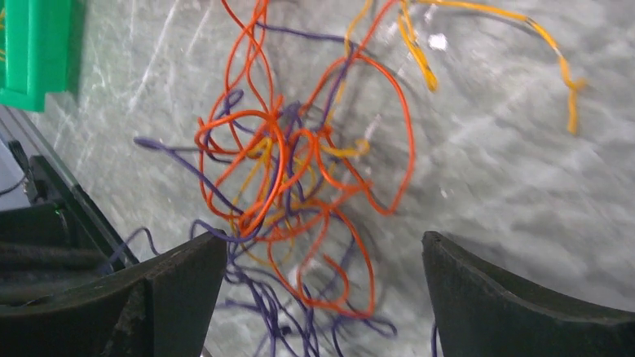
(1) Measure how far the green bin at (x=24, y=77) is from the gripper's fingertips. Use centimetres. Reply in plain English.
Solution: I'd put it at 31.8 centimeters.
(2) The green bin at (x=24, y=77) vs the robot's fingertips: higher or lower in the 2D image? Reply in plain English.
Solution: The green bin at (x=24, y=77) is higher in the 2D image.
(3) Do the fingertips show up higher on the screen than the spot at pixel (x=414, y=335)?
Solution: Yes.
